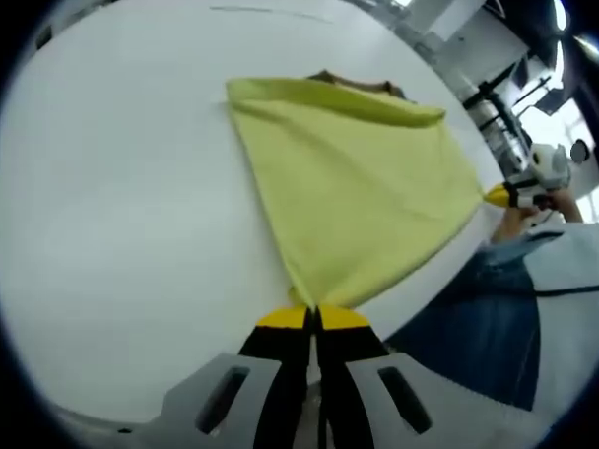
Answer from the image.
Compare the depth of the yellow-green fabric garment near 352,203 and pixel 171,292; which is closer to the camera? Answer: Pixel 171,292.
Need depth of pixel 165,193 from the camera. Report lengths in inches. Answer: 4.5 in or so.
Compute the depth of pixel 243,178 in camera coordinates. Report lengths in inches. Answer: That's 5.3 in.
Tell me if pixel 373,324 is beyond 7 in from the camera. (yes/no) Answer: no
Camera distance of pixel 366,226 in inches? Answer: About 5.9 in.
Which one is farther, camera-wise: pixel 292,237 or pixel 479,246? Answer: Pixel 479,246 is further away.
